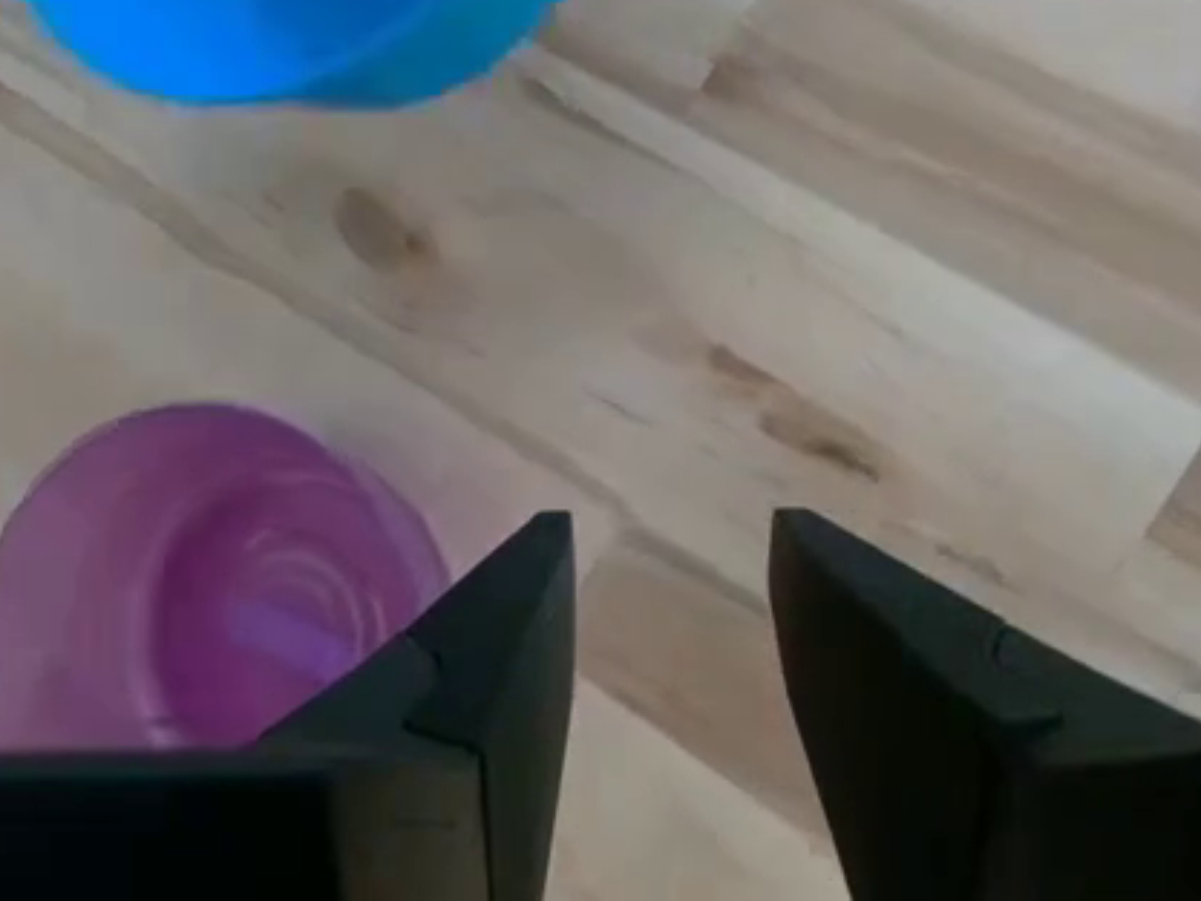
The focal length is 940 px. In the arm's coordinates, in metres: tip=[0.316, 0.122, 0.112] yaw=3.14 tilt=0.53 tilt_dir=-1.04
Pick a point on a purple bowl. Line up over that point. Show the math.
Purple bowl: pixel (217, 559)
Spot straight below the gripper: (787, 508)
Gap right in the picture ≈ -0.155 m
Gap up in the picture ≈ -0.016 m
Picture right, in the arm's axes = (cos(yaw), sin(yaw)) = (cos(3.14), sin(3.14)) = (-1.000, 0.002)
Picture up, in the arm's axes = (-sin(yaw), cos(yaw)) = (-0.002, -1.000)
Move = gap right × picture right + gap up × picture up = -0.155 × (-1.000, 0.002) + (-0.016) × (-0.002, -1.000) = (0.155, 0.016) m
Target = tip + move = (0.316, 0.122) + (0.155, 0.016) = (0.471, 0.138) m
Length of the move = √(0.155² + 0.016²) = 0.156 m
Lined up before the move (within 0.02 m)? 0.156 ≥ 0.02, so no
